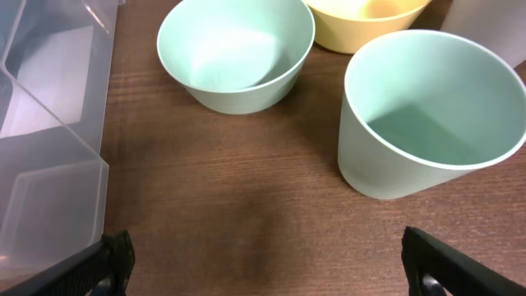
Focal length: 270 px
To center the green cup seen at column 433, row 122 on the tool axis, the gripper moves 4.2 inches to the right and 0.6 inches up.
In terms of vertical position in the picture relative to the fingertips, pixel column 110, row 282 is further down.
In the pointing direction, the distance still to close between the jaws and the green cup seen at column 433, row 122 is 3.4 inches.
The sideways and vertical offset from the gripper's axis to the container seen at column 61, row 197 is 5.0 inches to the left and 1.1 inches down.
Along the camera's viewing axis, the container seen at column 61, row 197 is 6.6 inches out.
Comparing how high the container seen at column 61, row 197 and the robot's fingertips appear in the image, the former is higher.
